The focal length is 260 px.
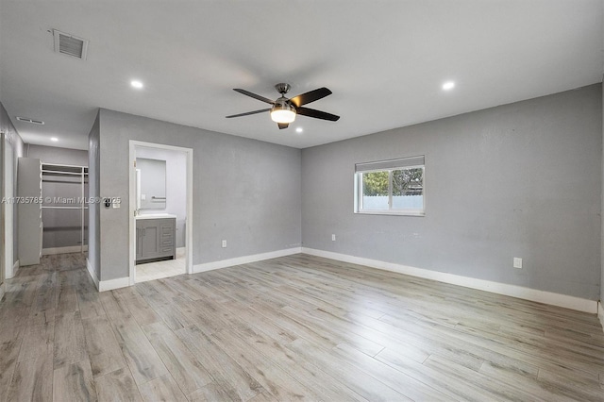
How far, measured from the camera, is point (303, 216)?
618 centimetres

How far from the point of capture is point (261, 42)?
209 cm

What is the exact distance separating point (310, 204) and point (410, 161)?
2.40 meters

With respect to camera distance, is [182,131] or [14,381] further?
[182,131]

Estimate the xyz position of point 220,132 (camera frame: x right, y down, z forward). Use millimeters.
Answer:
(-1496, -1254, 4789)

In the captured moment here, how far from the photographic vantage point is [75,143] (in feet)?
18.9

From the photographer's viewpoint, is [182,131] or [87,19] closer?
[87,19]

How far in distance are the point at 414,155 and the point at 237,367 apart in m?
3.87

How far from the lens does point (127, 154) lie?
3.78 meters

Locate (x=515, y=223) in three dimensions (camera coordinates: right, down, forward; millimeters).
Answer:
(2725, 283, 3332)

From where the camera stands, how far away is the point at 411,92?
119 inches

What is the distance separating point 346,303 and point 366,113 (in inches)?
102

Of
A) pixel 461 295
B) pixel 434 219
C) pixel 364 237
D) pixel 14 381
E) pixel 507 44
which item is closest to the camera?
pixel 14 381

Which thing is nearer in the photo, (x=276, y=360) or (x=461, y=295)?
(x=276, y=360)

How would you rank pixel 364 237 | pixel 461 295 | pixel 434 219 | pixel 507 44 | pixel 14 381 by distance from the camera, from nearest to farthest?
pixel 14 381
pixel 507 44
pixel 461 295
pixel 434 219
pixel 364 237

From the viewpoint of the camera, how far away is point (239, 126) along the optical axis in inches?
175

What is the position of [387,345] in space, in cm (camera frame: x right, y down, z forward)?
(73, 123, 223)

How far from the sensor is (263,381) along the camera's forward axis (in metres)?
1.79

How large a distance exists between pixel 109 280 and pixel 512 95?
5725mm

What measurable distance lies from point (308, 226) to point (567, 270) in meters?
4.23

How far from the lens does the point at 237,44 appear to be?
83.3 inches

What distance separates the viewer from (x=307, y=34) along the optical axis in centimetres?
199

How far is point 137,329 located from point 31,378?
764mm
